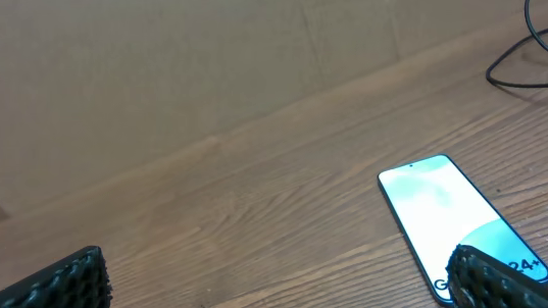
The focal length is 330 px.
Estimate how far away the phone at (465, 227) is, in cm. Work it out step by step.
Physical span ≈ 7.8 cm
Edges: (413, 253), (497, 212)
Apparent span = √((497 - 413)² + (253 - 212)²) = 93 px
Distance from the camera = focal length · physical span / apparent span = 330 · 7.8 / 93 = 27.7 cm
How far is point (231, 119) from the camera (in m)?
0.632
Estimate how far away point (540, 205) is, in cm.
26.9
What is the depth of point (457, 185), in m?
0.308
